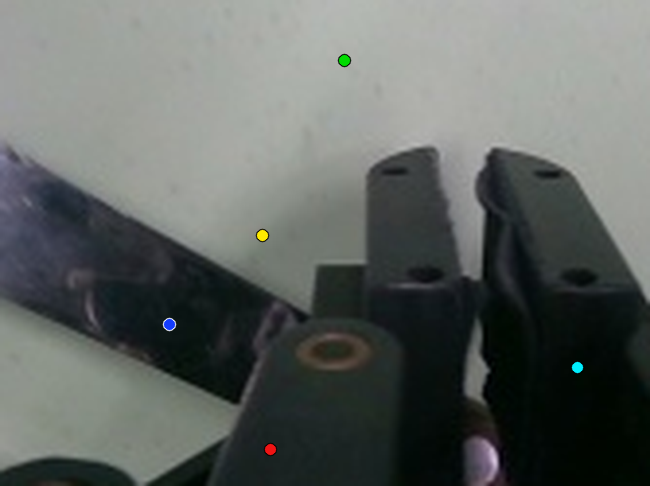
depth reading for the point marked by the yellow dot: 4 inches
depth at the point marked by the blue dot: 4 inches
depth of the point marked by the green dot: 4 inches
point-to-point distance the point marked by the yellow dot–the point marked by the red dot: 2 inches
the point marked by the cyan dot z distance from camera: 3 inches
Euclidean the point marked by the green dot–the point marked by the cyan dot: 2 inches
